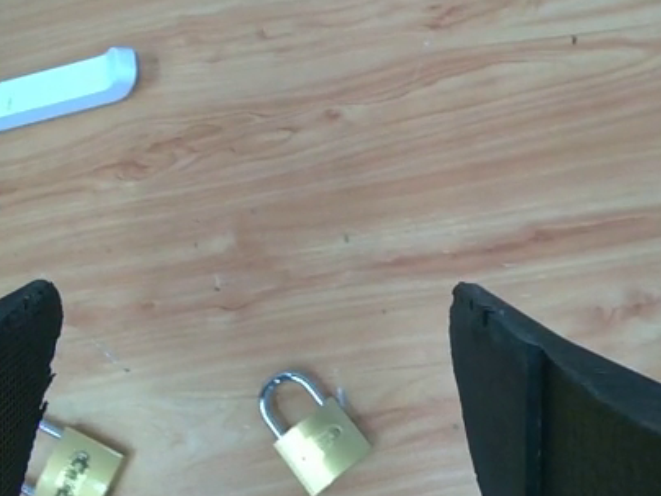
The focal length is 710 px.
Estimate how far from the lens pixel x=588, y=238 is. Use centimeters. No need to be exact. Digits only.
46
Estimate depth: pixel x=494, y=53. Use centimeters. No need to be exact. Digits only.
49
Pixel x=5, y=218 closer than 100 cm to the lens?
Yes.
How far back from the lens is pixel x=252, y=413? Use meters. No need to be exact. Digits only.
0.46
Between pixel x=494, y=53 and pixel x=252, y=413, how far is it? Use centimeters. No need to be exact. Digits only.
29
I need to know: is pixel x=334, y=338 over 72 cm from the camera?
No.
